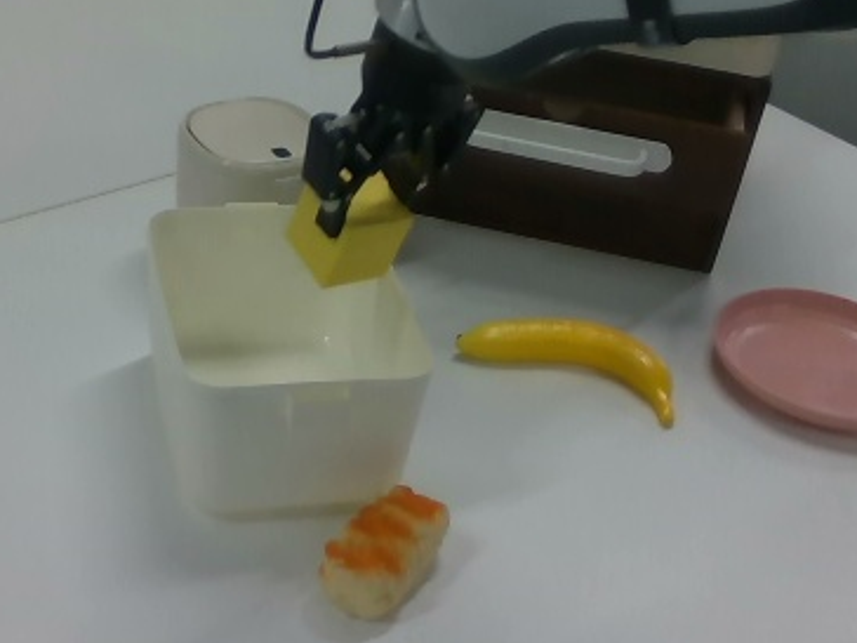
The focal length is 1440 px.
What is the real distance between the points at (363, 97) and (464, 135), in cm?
10.6
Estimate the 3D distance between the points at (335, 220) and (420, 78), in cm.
13.7
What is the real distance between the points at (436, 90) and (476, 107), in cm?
9.0
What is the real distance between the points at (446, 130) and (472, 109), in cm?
2.9
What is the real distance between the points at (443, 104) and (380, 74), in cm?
4.6
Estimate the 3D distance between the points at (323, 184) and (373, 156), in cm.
3.9
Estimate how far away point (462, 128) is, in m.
1.019
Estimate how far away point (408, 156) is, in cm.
104.0
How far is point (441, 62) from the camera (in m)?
0.914
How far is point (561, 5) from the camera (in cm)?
71.9
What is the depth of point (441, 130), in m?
1.042
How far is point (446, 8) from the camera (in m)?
0.754
